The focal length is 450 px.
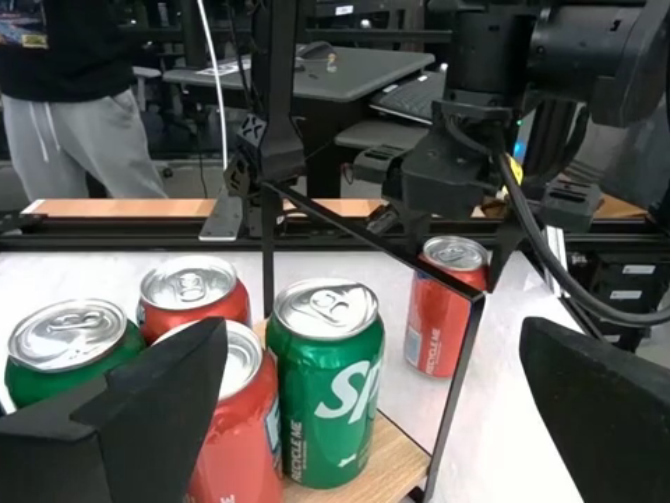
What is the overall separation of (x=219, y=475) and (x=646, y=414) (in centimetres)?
18.0

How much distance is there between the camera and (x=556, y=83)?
0.900ft

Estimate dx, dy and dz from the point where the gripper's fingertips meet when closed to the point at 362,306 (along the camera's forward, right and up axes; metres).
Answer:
(0.125, 0.005, -0.009)

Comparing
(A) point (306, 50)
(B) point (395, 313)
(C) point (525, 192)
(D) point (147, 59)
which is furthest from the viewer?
(D) point (147, 59)

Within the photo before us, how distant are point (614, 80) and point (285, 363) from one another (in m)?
0.233

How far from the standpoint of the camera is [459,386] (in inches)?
10.55

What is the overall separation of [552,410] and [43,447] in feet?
0.293

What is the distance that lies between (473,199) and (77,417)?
26.5cm

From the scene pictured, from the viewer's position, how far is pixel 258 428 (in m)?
0.201

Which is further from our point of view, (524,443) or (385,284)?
(385,284)

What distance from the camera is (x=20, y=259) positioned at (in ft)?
1.901

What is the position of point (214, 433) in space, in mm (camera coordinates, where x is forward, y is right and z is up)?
(185, -50, -76)

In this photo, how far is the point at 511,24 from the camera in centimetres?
27.5

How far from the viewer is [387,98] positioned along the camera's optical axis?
96.6cm

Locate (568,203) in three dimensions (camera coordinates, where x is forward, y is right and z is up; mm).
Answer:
(302, 156, 32)

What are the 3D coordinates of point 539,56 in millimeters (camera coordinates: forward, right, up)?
(272, 123, 117)

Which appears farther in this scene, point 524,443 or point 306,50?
point 306,50

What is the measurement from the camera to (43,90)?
119.5 centimetres

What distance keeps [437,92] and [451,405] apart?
94.4cm

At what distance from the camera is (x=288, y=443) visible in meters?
0.254

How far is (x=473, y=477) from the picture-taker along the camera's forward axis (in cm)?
33.4

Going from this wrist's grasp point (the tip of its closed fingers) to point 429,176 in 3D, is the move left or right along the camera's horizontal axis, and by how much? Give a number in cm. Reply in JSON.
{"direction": "right", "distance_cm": 5.2}

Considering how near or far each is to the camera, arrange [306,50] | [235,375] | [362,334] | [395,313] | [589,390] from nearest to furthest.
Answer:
[589,390]
[235,375]
[362,334]
[395,313]
[306,50]

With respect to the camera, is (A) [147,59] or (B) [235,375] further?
(A) [147,59]

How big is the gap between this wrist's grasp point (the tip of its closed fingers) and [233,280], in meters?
0.166

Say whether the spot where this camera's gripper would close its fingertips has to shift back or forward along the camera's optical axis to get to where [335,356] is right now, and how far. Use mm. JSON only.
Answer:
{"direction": "forward", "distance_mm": 111}

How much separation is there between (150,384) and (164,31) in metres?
3.336
